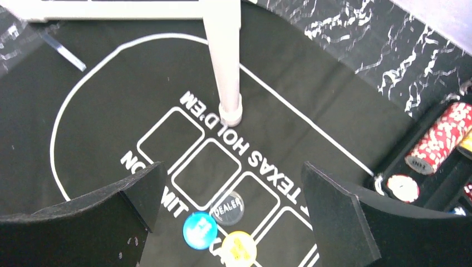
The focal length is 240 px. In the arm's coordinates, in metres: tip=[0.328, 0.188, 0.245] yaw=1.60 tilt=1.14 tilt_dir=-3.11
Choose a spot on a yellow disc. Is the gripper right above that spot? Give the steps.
Yellow disc: at (238, 246)
Going straight down, the gripper lands at: (234, 188)
Error right in the picture ~ 0.006 m
Error up in the picture ~ -0.081 m
Picture right, in the arm's axes = (cos(yaw), sin(yaw)) = (cos(1.60), sin(1.60)) = (-0.029, 1.000)
Picture up, in the arm's axes = (-sin(yaw), cos(yaw)) = (-1.000, -0.029)
Move = error right * picture right + error up * picture up = 0.006 * (-0.029, 1.000) + (-0.081) * (-1.000, -0.029) = (0.081, 0.008) m
New position = tip + move = (0.328, 0.188) + (0.081, 0.008) = (0.409, 0.196) m
Distance to move = sqrt(0.081**2 + 0.008**2) = 0.081 m
Lined up (within 0.02 m)? 0.081 >= 0.02, so no
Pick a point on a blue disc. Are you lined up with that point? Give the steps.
Blue disc: at (200, 229)
Going straight down, the gripper lands at: (234, 188)
Error right in the picture ~ -0.050 m
Error up in the picture ~ -0.059 m
Picture right, in the arm's axes = (cos(yaw), sin(yaw)) = (cos(1.60), sin(1.60)) = (-0.029, 1.000)
Picture up, in the arm's axes = (-sin(yaw), cos(yaw)) = (-1.000, -0.029)
Move = error right * picture right + error up * picture up = -0.050 * (-0.029, 1.000) + (-0.059) * (-1.000, -0.029) = (0.060, -0.048) m
New position = tip + move = (0.328, 0.188) + (0.060, -0.048) = (0.388, 0.140) m
Distance to move = sqrt(0.060**2 + (-0.048)**2) = 0.077 m
Lined up (within 0.02 m)? 0.077 >= 0.02, so no
